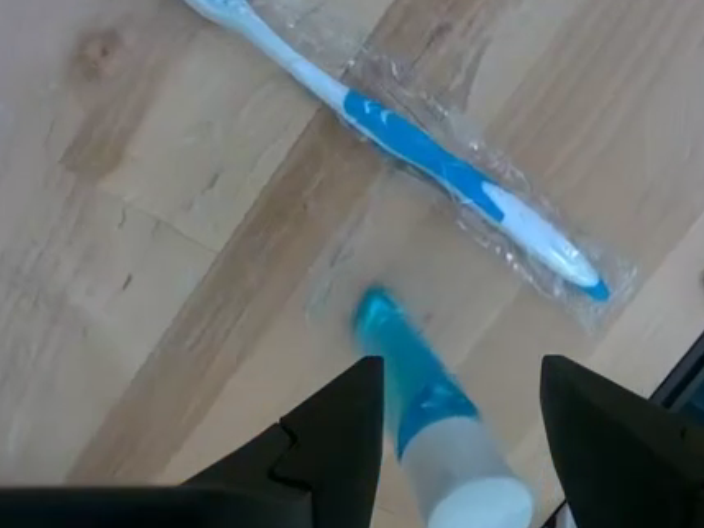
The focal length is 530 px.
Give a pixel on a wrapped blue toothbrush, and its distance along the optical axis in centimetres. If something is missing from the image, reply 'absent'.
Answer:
(407, 145), 15 cm
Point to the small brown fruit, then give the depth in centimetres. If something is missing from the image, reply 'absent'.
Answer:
absent
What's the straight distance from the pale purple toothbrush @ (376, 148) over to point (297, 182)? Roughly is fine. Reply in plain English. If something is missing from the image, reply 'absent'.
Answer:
absent
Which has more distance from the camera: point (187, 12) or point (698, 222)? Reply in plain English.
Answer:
That would be point (698, 222).
